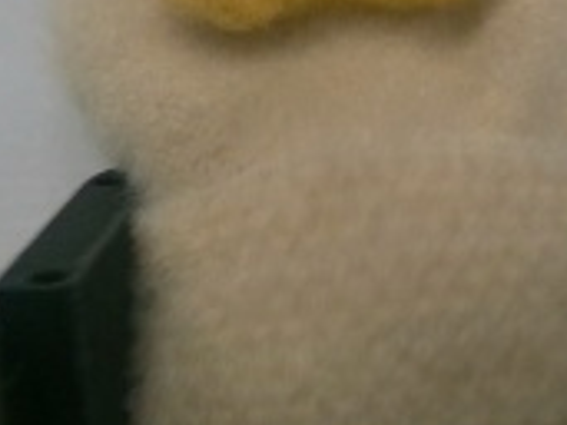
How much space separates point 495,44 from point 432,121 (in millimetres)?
19

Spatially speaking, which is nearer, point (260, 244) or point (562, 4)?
point (260, 244)

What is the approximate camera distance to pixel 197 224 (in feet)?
0.294

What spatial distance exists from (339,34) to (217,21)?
1.7 centimetres

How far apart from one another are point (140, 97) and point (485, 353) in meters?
0.058

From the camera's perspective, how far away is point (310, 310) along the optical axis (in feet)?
0.265

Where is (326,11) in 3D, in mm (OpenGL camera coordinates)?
(6, 28, -101)

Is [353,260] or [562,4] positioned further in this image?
[562,4]

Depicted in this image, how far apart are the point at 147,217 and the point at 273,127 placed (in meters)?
0.020

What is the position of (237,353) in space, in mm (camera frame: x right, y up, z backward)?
(-5, -16, -82)

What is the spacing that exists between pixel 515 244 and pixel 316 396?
0.093 ft

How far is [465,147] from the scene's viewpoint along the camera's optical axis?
0.086 metres

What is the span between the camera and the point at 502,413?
3.05 inches

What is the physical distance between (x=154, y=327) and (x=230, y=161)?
0.023 m

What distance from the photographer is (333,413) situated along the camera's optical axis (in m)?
0.078

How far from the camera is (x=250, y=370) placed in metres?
0.081

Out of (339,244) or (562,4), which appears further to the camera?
(562,4)

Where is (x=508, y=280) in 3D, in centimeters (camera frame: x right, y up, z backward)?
(2.6, -0.8, -8.0)

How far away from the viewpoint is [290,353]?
8.0 centimetres

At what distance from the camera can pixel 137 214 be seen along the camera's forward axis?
0.096 metres

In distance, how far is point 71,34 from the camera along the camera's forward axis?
0.113 meters
